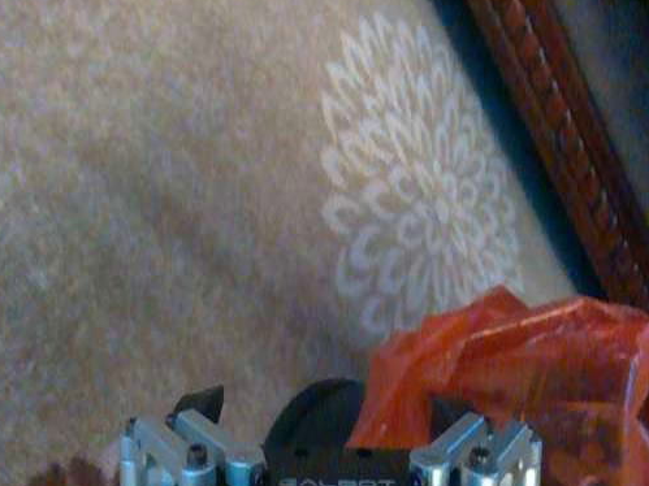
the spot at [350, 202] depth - 18.6 in
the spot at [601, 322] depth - 8.4 in
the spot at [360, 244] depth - 18.6 in
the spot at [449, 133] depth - 24.9 in
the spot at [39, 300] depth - 10.3 in
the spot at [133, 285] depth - 12.0 in
